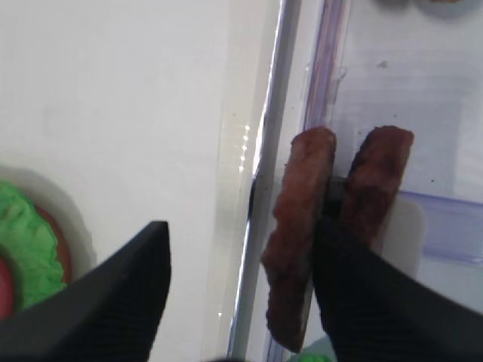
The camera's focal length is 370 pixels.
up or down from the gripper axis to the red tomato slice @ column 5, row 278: Down
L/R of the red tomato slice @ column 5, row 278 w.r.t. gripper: Left
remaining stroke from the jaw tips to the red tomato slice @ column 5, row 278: 6.9 cm
